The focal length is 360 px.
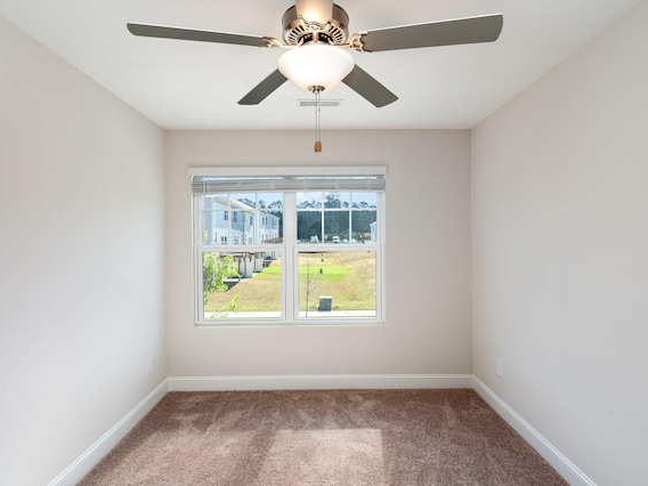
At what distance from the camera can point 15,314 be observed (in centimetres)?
168

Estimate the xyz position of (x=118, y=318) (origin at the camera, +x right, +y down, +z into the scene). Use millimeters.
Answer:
(-1481, 545, 2547)

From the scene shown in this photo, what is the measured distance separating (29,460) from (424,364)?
115 inches

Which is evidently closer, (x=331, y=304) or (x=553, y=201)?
(x=553, y=201)

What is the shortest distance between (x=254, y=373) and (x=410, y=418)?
1450 millimetres

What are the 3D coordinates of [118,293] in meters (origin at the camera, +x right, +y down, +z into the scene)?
(-1.48, 0.37, 2.55)

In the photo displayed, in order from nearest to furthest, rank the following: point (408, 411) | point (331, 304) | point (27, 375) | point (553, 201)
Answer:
point (27, 375) < point (553, 201) < point (408, 411) < point (331, 304)

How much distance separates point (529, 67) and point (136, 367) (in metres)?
3.47

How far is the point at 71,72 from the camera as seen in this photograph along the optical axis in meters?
2.08

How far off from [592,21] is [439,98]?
100cm

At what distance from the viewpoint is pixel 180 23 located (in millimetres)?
1702

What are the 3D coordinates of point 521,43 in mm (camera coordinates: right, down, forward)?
(1047, -1053, 1887)

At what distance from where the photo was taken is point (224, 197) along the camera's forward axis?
3447 mm

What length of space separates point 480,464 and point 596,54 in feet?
8.00

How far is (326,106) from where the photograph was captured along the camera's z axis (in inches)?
108

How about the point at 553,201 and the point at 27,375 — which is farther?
the point at 553,201

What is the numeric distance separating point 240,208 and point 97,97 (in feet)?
4.78

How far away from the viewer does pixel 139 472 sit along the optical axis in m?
2.17

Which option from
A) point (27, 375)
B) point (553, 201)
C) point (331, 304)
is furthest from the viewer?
point (331, 304)

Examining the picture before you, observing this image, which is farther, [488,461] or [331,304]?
[331,304]

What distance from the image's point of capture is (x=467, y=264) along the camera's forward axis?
11.1 feet

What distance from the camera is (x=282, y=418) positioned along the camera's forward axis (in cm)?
283

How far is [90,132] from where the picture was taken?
2266mm
